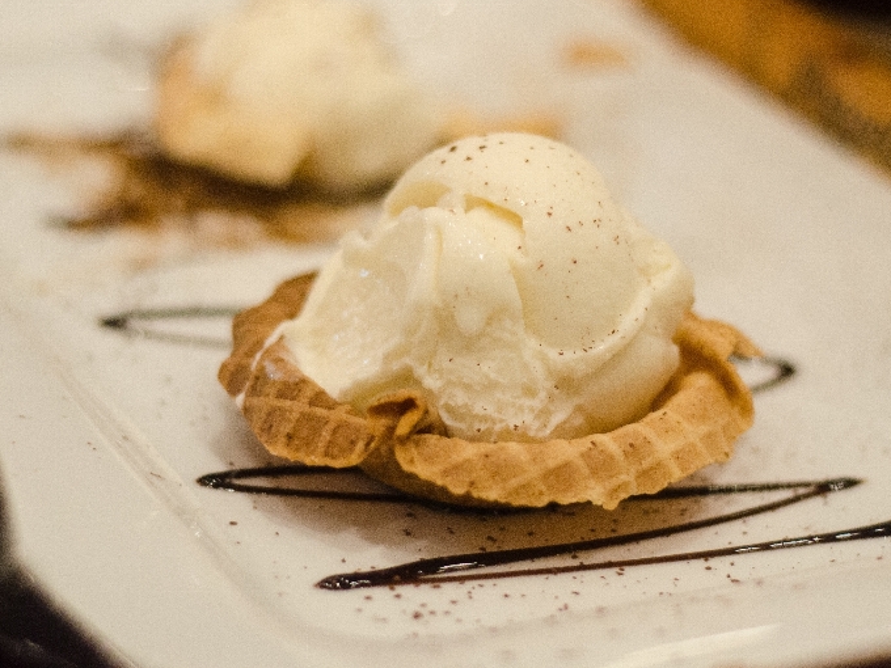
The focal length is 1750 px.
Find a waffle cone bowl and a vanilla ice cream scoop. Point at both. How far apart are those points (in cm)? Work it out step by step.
Waffle cone bowl: at (490, 466), depth ≈ 28.1 cm
Vanilla ice cream scoop: at (499, 295), depth ≈ 29.2 cm
Gap across the image ≈ 2.7 cm
Depth gap = 29.2 - 28.1 = 1.1 cm
Distance = √(gap across the image² + depth gap²) = √(2.7² + 1.1²) = 2.9 cm
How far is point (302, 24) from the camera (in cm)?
42.3
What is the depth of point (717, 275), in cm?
36.9
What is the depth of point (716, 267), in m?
0.372
